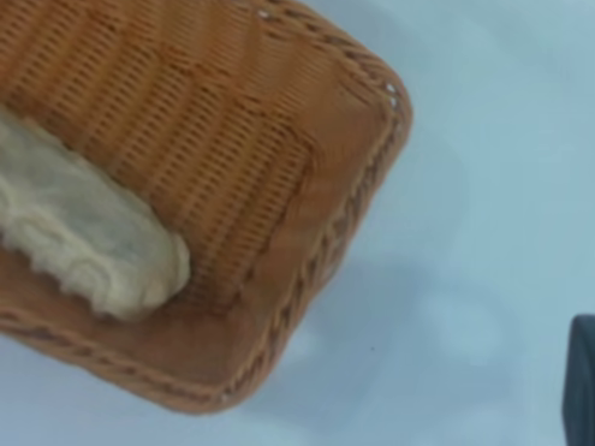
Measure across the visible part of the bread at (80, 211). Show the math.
Physical size: about 6.2 cm
Edge pixels: (38, 272), (107, 175)
Size in the image = sqrt((107 - 38)^2 + (272 - 175)^2) = 119 px
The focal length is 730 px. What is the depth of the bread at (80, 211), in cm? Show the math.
Distance = focal length * physical size / size in the image = 730 * 6.2 / 119 = 38.0 cm
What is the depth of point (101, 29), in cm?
43.1
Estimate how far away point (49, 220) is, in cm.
35.9
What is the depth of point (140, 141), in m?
0.426
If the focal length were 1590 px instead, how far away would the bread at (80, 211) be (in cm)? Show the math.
Distance = focal length * physical size / size in the image = 1590 * 6.2 / 119 = 82.8 cm
